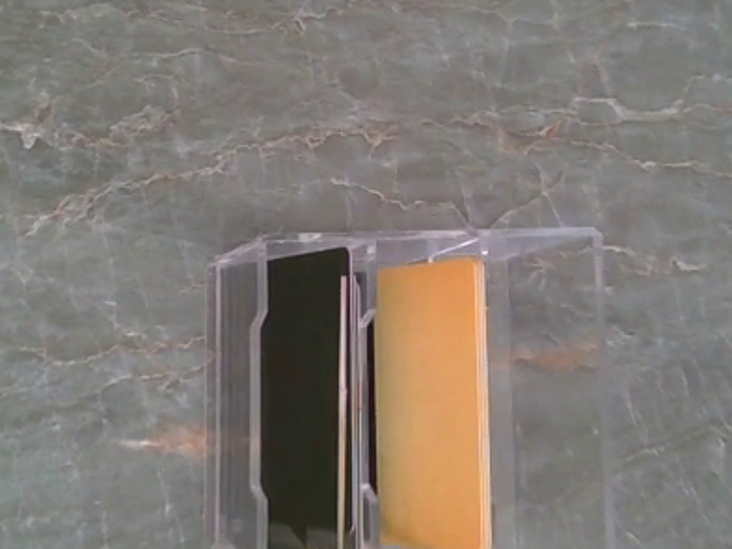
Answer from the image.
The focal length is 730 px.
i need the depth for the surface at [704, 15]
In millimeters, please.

The surface at [704, 15] sits 313mm from the camera.

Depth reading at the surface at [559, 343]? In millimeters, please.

From the viewpoint of this photo, the surface at [559, 343] is 279mm away.

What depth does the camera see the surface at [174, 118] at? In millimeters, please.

The image puts the surface at [174, 118] at a depth of 270mm.

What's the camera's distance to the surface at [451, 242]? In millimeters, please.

The camera is separated from the surface at [451, 242] by 278mm.

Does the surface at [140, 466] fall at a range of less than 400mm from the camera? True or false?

true

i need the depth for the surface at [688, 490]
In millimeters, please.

The surface at [688, 490] is at a depth of 277mm.

